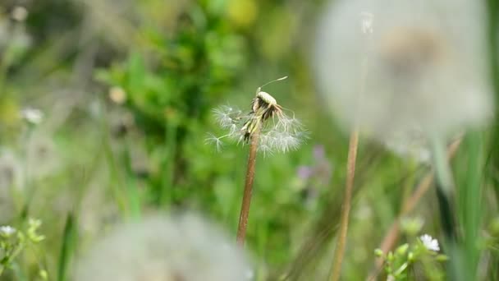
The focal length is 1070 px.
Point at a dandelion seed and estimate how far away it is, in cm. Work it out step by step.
Pixel: (263, 122)
Opposite edges: (215, 119), (304, 131)
Size in the image = sqrt((304 - 215)^2 + (131 - 119)^2) = 90 px
Actual size ≈ 3.1 cm
Depth = focal length * actual size / size in the image = 1070 * 3.1 / 90 = 36.9 cm
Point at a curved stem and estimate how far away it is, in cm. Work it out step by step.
Pixel: (248, 187)
Opposite edges: (240, 244), (257, 126)
Size in the image = sqrt((257 - 240)^2 + (244 - 126)^2) = 119 px
Actual size ≈ 4.1 cm
Depth = focal length * actual size / size in the image = 1070 * 4.1 / 119 = 36.9 cm
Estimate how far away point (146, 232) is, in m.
0.422
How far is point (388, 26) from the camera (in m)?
0.540
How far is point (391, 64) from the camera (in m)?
0.534
